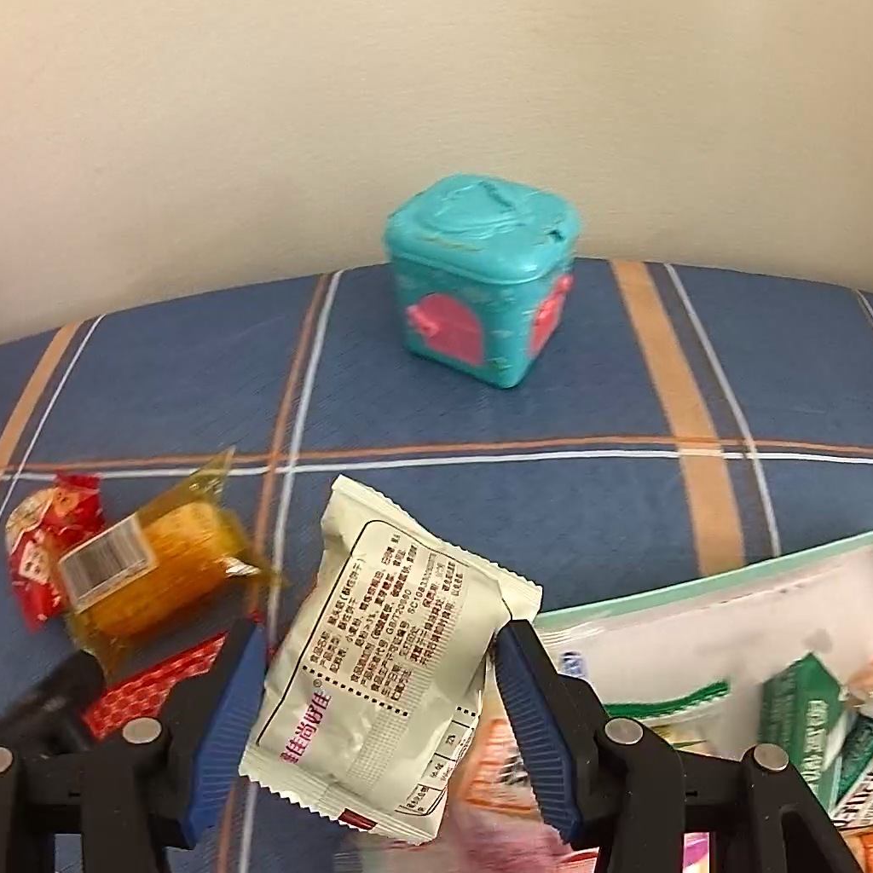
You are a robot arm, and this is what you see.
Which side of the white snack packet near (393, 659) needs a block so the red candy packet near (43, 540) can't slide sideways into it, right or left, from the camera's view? left
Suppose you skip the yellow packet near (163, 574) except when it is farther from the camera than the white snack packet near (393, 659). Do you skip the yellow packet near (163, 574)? no
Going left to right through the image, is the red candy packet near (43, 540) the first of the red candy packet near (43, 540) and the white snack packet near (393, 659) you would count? yes
